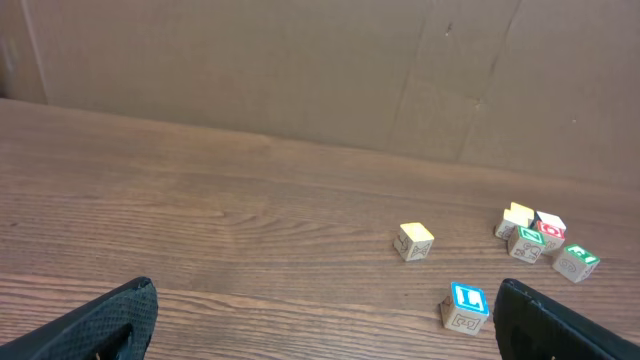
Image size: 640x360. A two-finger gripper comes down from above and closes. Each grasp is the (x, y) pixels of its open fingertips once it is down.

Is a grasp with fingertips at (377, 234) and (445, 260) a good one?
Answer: Yes

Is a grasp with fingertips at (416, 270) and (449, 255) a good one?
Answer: No

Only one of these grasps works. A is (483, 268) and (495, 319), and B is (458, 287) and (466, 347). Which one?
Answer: B

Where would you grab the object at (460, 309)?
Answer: [[431, 306], [488, 321]]

